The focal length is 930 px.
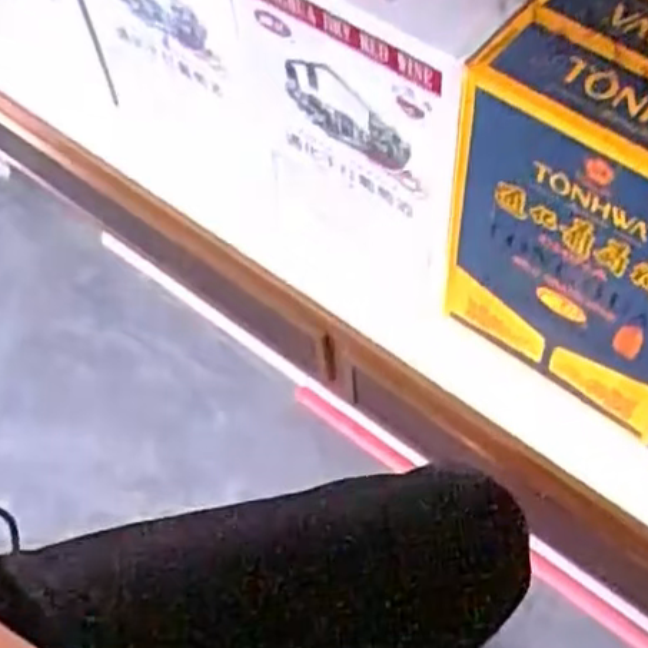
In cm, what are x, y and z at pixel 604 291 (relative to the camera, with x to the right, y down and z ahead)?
(22.5, -2.6, 72.9)

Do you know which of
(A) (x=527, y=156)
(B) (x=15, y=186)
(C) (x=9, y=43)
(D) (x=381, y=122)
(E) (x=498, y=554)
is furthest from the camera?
(B) (x=15, y=186)

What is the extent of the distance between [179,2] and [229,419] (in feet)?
1.675

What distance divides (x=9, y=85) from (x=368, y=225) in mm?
537

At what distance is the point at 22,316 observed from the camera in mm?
1306

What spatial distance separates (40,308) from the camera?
128.7cm

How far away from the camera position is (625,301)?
72.1 cm

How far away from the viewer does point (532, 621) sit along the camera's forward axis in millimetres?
946

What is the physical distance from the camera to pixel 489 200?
0.758m

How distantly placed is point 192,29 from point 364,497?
515mm

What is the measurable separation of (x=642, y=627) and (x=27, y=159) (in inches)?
35.54

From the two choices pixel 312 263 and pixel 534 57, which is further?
pixel 312 263

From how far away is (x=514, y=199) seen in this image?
2.403ft

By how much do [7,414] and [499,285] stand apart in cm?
75.8

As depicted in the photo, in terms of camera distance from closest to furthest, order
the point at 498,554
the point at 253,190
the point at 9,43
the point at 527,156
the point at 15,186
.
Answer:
the point at 498,554
the point at 527,156
the point at 253,190
the point at 9,43
the point at 15,186

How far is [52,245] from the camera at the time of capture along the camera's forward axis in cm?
125.9

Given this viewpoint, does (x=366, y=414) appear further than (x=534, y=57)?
Yes

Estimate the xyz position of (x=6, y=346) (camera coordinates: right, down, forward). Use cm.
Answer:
(-43.5, 3.1, 131.8)

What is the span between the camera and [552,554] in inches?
36.55

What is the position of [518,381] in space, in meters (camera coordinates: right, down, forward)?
(0.199, 0.059, 0.938)

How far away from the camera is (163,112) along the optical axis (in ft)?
3.383

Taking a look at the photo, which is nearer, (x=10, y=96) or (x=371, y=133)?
(x=371, y=133)

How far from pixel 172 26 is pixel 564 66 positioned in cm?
41.3
